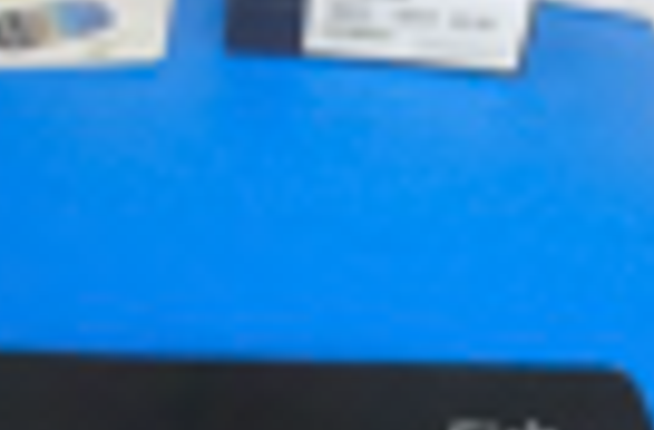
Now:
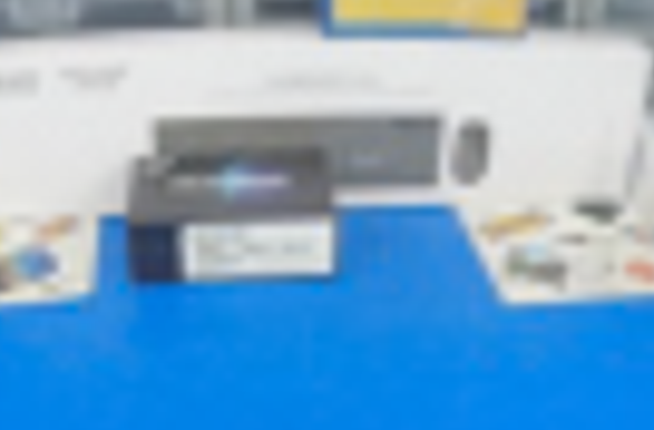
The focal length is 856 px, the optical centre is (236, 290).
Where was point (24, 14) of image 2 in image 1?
out of view
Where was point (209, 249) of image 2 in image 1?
[347, 9]
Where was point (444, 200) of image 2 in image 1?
[641, 10]
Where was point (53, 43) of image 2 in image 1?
out of view
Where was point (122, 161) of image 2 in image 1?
out of view
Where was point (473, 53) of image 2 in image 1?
out of view
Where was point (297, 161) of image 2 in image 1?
out of view
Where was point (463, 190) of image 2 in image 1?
out of view
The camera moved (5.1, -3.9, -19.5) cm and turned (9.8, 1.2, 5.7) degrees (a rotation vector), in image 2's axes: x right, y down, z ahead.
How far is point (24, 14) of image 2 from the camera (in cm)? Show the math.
Match in image 1: out of view, so can't triangulate
Estimated depth ≈ 64.6 cm
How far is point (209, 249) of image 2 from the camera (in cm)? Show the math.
Match in image 1: (347, 9)
Lens distortion: too large to triangulate
Estimated depth ≈ 59.0 cm
